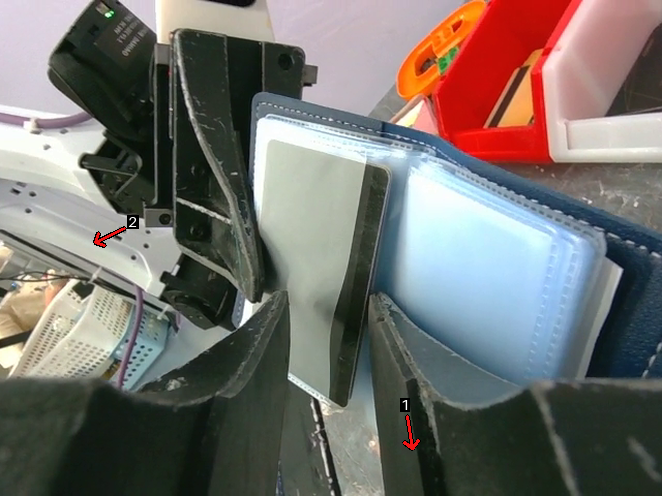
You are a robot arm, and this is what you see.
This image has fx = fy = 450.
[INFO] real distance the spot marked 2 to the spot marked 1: 47.2 cm
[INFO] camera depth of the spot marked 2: 46.9 cm
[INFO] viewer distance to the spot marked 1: 7.9 cm
